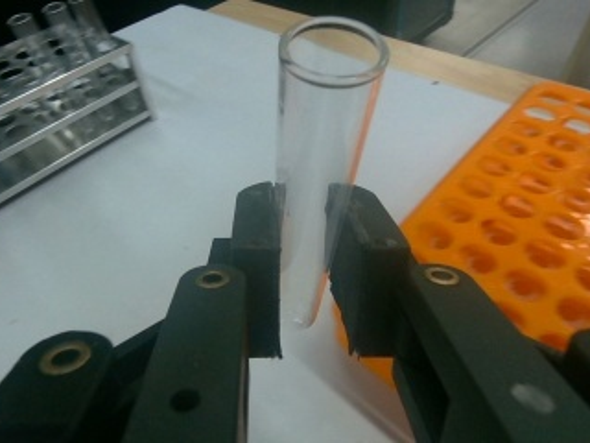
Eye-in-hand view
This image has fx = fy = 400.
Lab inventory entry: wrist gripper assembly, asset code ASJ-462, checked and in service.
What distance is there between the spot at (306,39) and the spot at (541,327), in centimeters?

15.9

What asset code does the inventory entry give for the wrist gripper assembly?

The asset code listed is ASJ-462.

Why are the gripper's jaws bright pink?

They aren't pink; they're black

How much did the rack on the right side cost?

Can't tell from the photo

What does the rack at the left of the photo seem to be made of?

Shiny metal

